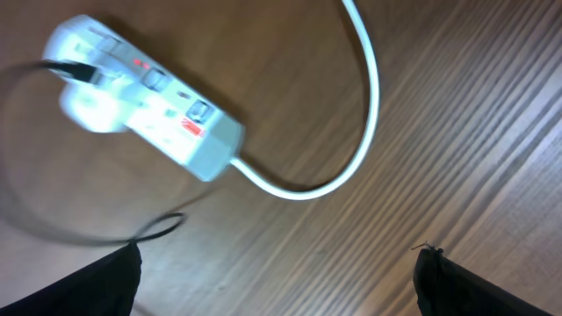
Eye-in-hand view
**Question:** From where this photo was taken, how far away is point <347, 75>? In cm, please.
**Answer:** The estimated depth of point <347, 75> from the camera is 27.6 centimeters.

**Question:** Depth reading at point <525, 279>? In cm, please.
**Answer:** In camera coordinates, point <525, 279> has a depth of 27.7 centimeters.

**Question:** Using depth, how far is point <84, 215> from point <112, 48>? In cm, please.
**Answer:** A straight line from point <84, 215> to point <112, 48> would be 18.6 centimeters long.

